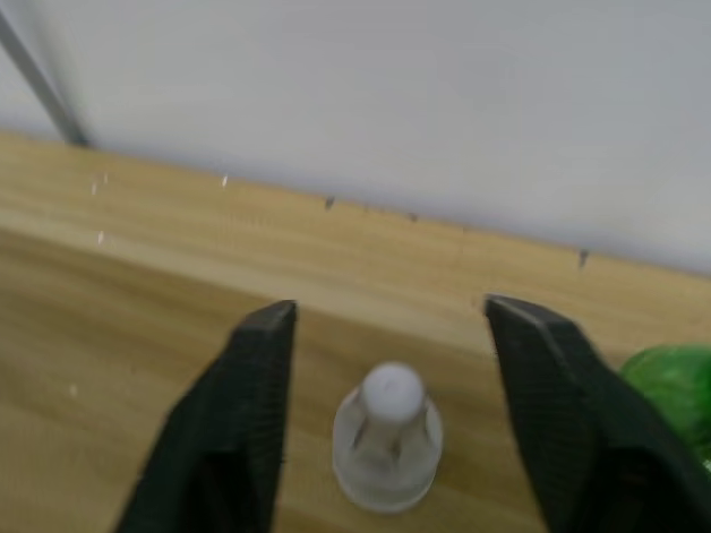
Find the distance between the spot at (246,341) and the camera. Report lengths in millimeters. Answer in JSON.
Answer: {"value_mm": 77}
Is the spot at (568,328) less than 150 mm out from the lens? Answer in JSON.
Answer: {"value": true}
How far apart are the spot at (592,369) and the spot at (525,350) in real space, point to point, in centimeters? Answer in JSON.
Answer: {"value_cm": 1.4}
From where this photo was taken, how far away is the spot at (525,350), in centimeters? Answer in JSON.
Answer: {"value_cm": 8.1}
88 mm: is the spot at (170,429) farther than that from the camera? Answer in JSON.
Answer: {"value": false}
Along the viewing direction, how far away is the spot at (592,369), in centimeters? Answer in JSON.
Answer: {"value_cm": 6.8}
